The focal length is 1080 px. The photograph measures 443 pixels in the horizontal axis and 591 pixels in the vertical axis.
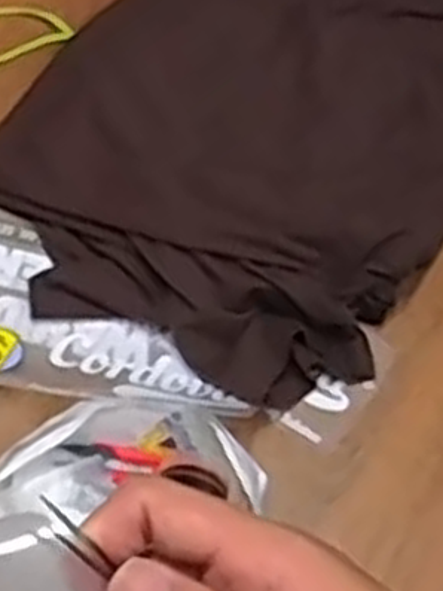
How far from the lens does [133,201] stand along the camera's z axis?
85.2 centimetres

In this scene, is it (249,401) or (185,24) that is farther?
(185,24)

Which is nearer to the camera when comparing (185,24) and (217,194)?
(217,194)

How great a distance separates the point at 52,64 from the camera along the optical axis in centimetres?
95.9

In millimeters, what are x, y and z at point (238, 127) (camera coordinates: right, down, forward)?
(15, -142, 918)

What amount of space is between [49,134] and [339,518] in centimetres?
38.3

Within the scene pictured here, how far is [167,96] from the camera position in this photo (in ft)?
3.050

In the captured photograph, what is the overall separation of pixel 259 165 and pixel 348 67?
0.477 feet

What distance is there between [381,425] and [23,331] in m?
0.293

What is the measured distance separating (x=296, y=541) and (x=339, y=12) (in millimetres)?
788

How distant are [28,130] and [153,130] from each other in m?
0.101

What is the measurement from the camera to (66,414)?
80.3 centimetres

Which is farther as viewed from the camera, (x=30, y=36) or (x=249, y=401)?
(x=30, y=36)

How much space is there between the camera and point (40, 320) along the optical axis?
87.1cm

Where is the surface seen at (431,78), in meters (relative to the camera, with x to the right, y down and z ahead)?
(0.191, -0.197, 0.975)

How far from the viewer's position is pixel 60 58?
959 millimetres

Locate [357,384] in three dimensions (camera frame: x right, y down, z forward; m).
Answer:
(0.108, 0.071, 0.849)

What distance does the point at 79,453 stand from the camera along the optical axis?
805mm

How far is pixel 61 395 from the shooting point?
0.806 metres

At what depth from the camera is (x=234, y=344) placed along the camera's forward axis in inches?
33.40

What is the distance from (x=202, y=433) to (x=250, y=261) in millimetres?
143
